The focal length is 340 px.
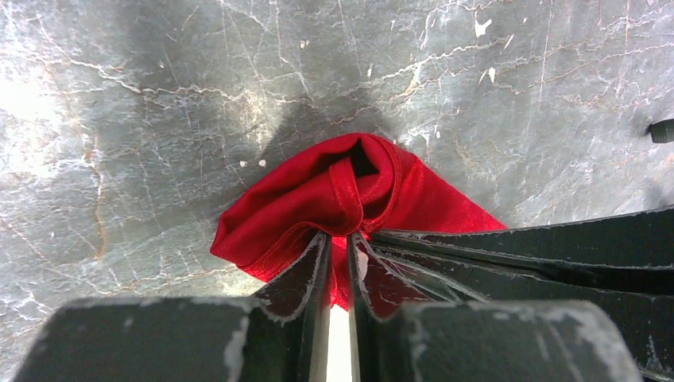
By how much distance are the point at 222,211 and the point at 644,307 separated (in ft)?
0.435

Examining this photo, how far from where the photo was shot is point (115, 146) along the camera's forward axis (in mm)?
103

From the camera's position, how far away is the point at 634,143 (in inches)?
11.79

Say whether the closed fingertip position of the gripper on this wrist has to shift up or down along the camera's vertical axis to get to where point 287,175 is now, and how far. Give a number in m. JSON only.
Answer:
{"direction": "up", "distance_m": 0.025}

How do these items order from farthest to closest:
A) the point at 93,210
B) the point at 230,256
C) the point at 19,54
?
the point at 230,256 → the point at 93,210 → the point at 19,54

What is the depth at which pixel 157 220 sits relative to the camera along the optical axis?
0.118 metres

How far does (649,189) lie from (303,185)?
42.3 centimetres

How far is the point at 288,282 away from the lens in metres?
0.089

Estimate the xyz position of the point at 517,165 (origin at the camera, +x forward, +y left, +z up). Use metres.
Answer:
(0.218, -0.112, 0.017)

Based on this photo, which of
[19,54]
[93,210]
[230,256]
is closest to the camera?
[19,54]

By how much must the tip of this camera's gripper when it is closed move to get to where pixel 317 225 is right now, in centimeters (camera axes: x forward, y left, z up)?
(-2.2, 0.7, 0.6)

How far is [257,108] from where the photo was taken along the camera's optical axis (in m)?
0.121

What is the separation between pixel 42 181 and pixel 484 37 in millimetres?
180

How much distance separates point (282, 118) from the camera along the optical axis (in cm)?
12.7

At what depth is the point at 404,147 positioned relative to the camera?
0.534ft

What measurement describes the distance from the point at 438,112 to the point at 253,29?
9.4 cm

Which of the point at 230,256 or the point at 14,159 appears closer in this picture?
the point at 14,159

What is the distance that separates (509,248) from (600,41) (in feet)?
0.578

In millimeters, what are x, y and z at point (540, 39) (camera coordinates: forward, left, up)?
(182, -106, 82)

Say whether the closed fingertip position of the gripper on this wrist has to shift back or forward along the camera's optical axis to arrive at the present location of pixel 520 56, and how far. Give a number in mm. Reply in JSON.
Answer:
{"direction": "forward", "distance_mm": 30}

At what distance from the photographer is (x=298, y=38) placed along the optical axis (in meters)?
0.118

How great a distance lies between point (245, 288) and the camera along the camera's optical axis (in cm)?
14.8

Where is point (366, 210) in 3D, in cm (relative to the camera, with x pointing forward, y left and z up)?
(13.5, -0.9, -0.7)

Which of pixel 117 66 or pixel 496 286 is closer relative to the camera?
pixel 117 66

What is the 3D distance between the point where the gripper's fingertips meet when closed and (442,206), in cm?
5.4

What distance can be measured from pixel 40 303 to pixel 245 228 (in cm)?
6.8

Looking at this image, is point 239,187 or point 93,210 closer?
point 93,210
